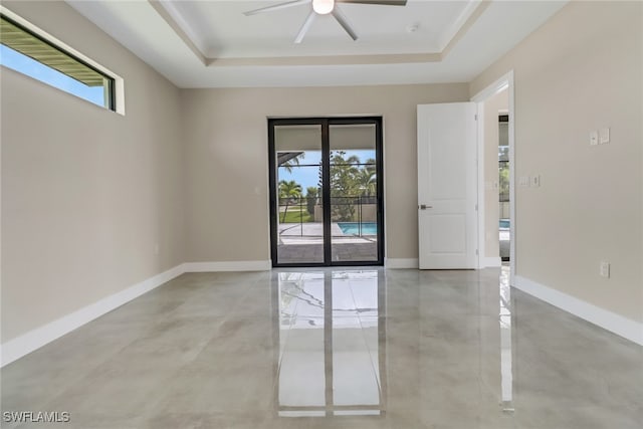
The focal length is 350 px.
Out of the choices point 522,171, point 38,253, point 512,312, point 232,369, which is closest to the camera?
point 232,369

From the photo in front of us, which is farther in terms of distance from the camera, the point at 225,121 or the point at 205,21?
the point at 225,121

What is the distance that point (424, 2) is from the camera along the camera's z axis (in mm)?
3291

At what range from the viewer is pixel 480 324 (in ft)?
9.09

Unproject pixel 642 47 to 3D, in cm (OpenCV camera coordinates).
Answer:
(214, -111, 232)

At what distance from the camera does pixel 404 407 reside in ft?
5.46

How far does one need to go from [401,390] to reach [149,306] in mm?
2613

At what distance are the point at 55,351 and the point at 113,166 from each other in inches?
68.7

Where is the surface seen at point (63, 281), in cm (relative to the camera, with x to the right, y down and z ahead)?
(-201, 52, 271)

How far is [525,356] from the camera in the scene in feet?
7.18

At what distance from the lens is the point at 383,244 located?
5258mm

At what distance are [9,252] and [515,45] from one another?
4860 mm

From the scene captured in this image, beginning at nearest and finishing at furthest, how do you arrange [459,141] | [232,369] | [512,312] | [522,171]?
[232,369] → [512,312] → [522,171] → [459,141]

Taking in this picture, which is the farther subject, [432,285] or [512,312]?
[432,285]

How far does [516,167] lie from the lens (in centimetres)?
384

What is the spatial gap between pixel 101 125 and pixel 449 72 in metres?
4.10

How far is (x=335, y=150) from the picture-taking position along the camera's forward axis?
17.2ft

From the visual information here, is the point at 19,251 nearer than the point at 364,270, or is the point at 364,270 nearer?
the point at 19,251

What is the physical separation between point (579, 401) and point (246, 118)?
470 centimetres

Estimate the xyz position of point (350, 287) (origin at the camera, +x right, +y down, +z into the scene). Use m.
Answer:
(0.33, 0.84, 3.99)

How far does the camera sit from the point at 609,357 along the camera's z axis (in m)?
2.15

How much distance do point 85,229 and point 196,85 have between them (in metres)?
2.74

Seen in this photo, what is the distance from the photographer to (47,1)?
2.58 m
